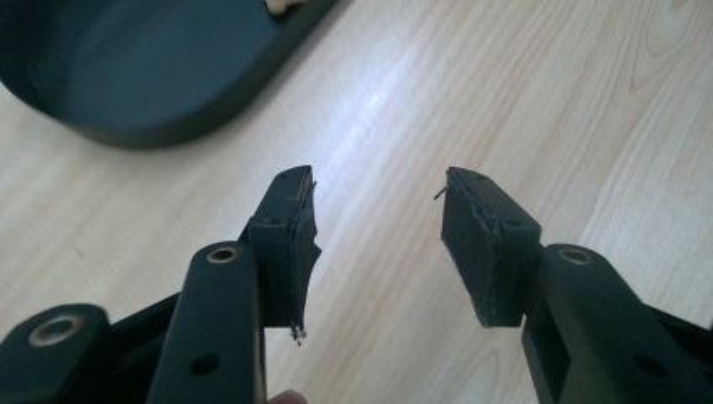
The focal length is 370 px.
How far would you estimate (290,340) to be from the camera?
182mm

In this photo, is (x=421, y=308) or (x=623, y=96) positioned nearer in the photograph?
(x=421, y=308)

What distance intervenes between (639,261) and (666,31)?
15.2 centimetres

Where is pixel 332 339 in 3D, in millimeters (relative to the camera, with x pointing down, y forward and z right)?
(69, 183, -12)

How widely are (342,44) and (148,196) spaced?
0.141 meters

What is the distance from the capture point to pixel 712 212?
20.4 cm

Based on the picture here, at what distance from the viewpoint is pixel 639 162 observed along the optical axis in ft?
0.690

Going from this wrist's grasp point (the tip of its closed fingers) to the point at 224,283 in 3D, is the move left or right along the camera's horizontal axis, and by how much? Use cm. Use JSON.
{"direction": "left", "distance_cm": 2.9}

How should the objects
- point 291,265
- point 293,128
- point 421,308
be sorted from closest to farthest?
point 291,265 < point 421,308 < point 293,128

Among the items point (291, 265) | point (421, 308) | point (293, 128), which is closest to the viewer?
point (291, 265)

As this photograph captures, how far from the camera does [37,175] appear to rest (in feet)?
0.648

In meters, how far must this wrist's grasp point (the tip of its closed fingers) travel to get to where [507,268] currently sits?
0.044

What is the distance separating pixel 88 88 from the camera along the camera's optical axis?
0.210 metres

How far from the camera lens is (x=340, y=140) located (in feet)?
0.681

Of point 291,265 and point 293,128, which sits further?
point 293,128

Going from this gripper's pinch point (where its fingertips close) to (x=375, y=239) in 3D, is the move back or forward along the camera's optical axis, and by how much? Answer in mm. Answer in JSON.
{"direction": "forward", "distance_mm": 88}

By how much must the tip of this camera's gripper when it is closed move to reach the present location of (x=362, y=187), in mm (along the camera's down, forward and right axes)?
(-3, 94, -2)

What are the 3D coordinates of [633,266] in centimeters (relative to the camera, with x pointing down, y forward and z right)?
(3.5, 19.6, 15.0)

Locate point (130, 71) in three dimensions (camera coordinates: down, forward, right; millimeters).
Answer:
(-77, 214, -134)

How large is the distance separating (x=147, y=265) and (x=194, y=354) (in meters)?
0.162

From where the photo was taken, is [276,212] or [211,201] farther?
[211,201]

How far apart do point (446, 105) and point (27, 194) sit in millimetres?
237

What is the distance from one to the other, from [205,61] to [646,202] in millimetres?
267

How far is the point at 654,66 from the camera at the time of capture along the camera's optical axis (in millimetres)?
226

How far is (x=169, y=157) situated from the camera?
0.664 ft

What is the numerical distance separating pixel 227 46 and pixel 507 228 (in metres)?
0.206

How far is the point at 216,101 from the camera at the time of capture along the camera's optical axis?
0.190 m
